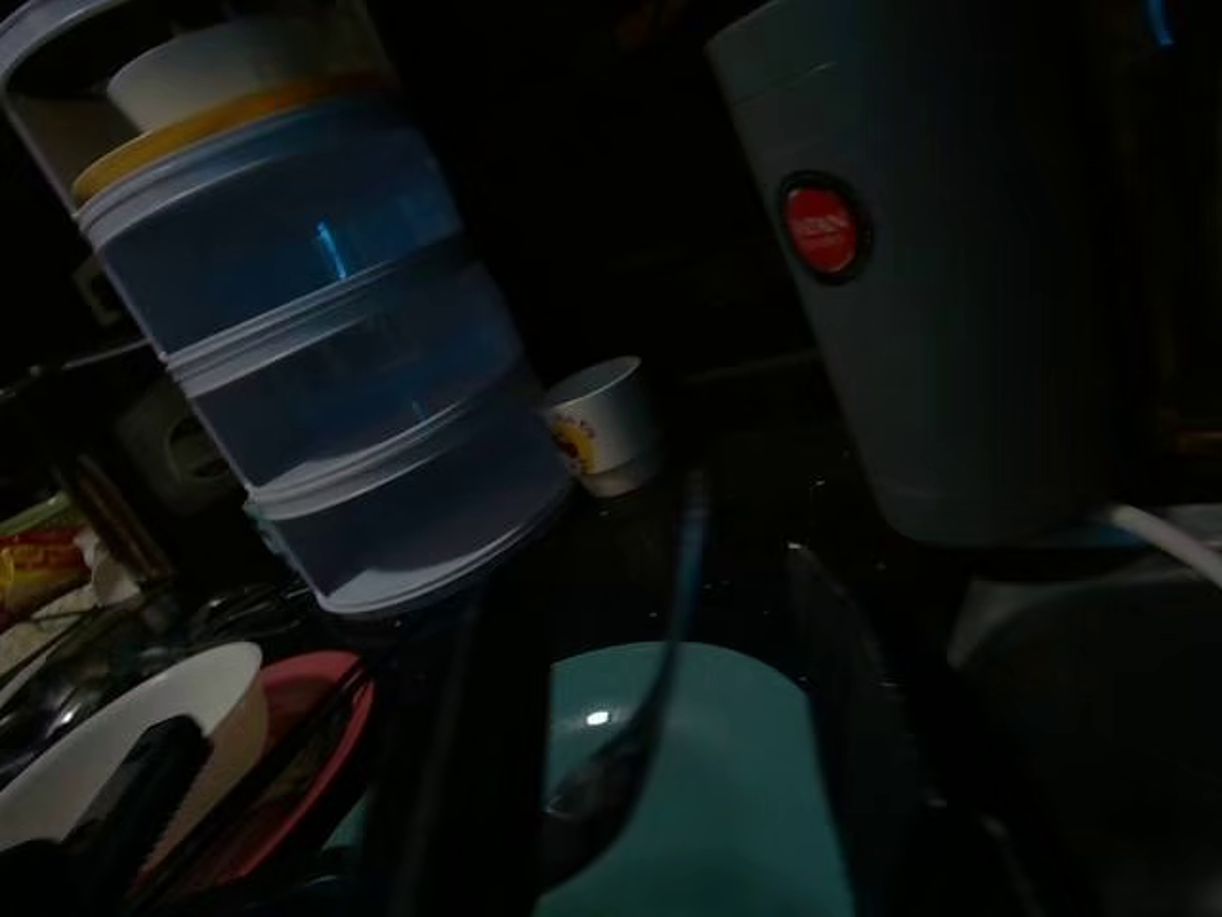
Operator: Depth estimate for the white tube, please. Measure in cm. Leave out the unit.
Robot: 32.5
Operator: Depth estimate for the white bowl at [205, 67], please. Measure in cm. Leave out the unit.
Robot: 42.1
Operator: Depth estimate for the small cup at [600, 419], please. Measure in cm. Leave out the unit.
Robot: 53.5
Operator: How wide is the small cup at [600, 419], so I know how far to open the claw? Measure in cm. Leave out the unit.
Robot: 6.9
